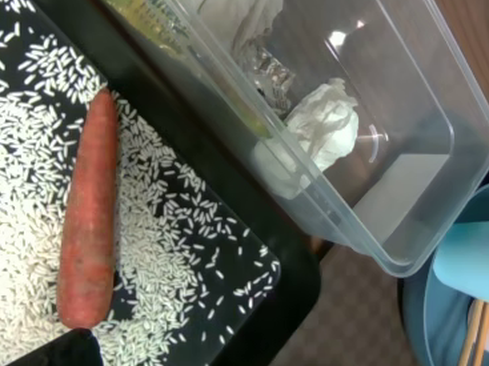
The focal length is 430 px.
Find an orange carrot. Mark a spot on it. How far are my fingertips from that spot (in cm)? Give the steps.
Where the fingertips would meet: at (296, 349), depth: about 9.5 cm
Orange carrot: at (85, 277), depth: about 22.5 cm
Ahead = object depth - fingertip depth = 22.5 - 9.5 = 13.0 cm
Right of the fingertips: about -11.1 cm
Down from the fingertips: about 0.9 cm
Total distance = sqrt(ahead^2 + right^2 + down^2) = sqrt(13.0^2 + (-11.1)^2 + 0.9^2) = 17.1 cm
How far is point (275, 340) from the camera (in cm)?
28.3
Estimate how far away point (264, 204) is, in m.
0.300
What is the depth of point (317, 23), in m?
0.312
